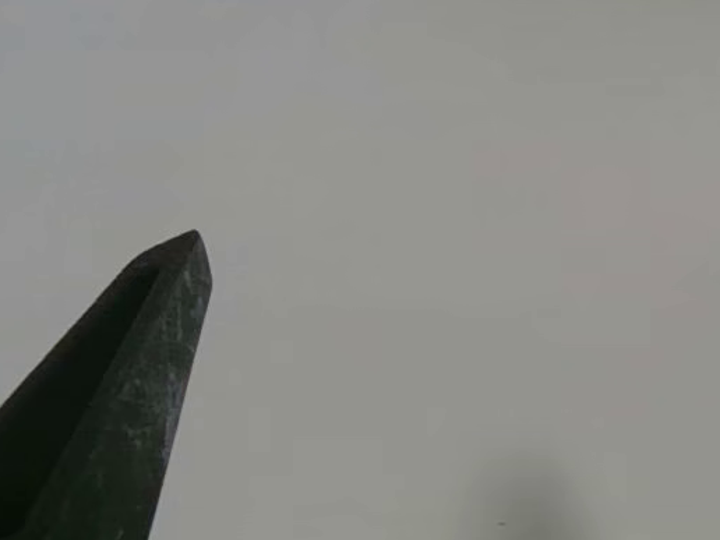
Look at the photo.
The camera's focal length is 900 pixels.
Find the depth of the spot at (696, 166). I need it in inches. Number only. 10.8
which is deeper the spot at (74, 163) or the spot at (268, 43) spot at (268, 43)
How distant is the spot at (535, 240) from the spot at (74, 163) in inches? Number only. 5.8
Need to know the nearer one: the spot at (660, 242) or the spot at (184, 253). spot at (184, 253)
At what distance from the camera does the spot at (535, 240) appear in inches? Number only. 10.0
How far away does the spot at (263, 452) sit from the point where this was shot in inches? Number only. 8.3
